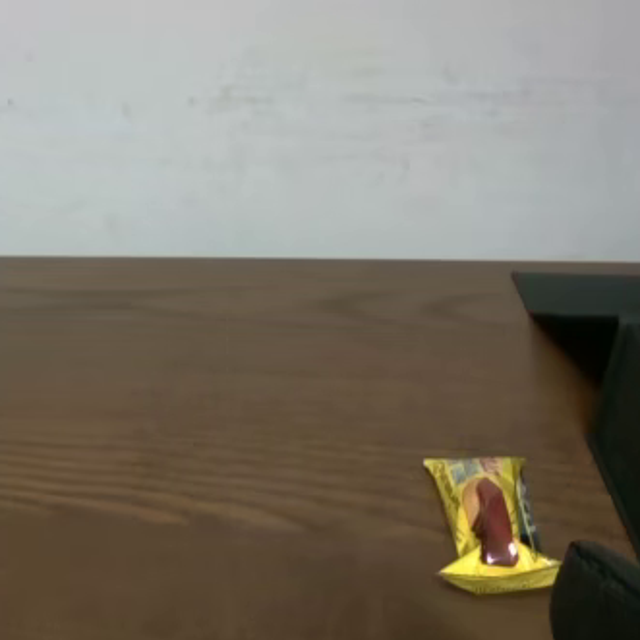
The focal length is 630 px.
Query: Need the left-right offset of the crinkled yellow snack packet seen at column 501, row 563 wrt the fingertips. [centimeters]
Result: Approximately 10.5 cm right.
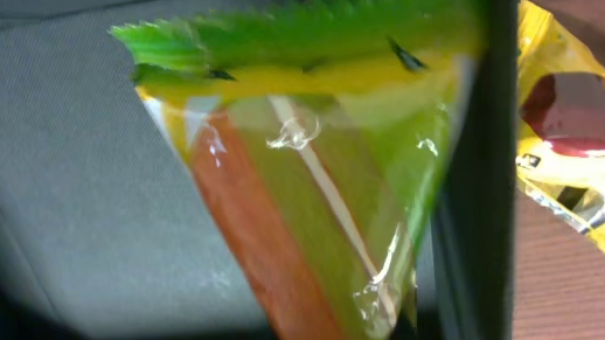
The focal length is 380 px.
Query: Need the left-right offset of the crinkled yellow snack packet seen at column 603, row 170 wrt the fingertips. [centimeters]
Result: Approximately 7.8 cm right.
